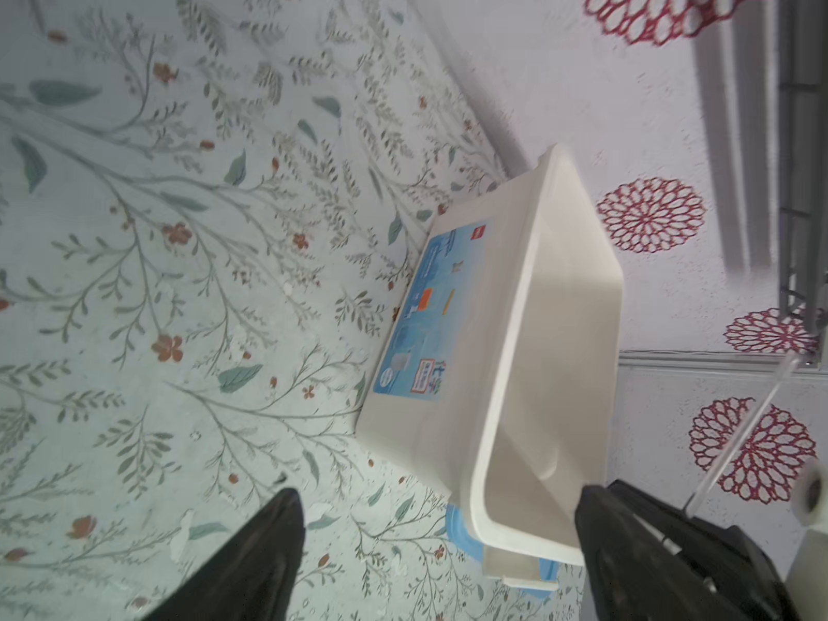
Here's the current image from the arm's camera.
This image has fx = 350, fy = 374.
Input: Give the distance from the end effector fingertips to the blue label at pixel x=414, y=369. Answer in inches.
Output: 8.8 in.
Input: Advance the TCP 2 in along its approach direction: would it remain short of the white bin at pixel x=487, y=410?
Output: Yep.
Input: so is the white bin left of the tool tip or what
Output: Nope.
